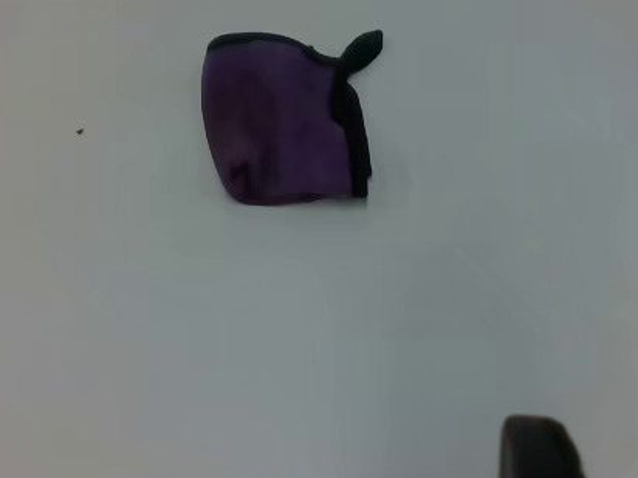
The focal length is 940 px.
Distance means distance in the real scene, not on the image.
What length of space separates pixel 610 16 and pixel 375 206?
8.73 inches

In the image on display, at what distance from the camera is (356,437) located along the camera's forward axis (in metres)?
0.48

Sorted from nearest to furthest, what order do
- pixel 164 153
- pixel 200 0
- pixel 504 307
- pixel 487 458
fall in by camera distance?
pixel 487 458 → pixel 504 307 → pixel 164 153 → pixel 200 0

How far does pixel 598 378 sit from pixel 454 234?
0.11 m

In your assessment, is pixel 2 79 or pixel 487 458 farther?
pixel 2 79

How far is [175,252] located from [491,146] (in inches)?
7.95

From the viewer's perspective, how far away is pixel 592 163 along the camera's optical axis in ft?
1.86

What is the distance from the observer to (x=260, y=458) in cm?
47.8

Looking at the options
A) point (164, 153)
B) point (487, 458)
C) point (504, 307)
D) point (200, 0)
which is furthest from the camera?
point (200, 0)

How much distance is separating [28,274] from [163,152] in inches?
4.24

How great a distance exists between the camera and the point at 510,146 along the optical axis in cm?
57.5

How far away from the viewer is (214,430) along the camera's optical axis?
48.6cm

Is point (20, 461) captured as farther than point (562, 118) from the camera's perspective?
No

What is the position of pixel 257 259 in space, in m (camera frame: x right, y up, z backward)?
(-0.035, -0.011, -0.537)

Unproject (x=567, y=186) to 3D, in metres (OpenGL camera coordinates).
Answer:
(0.148, 0.031, -0.560)

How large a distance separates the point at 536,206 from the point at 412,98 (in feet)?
0.35

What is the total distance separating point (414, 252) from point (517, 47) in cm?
17.3

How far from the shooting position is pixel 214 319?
51.8 cm

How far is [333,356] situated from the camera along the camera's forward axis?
505 mm

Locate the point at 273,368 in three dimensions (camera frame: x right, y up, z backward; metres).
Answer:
(-0.024, -0.069, -0.502)

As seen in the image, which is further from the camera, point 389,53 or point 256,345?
point 389,53

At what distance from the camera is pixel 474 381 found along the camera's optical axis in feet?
1.63

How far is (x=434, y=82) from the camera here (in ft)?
1.98
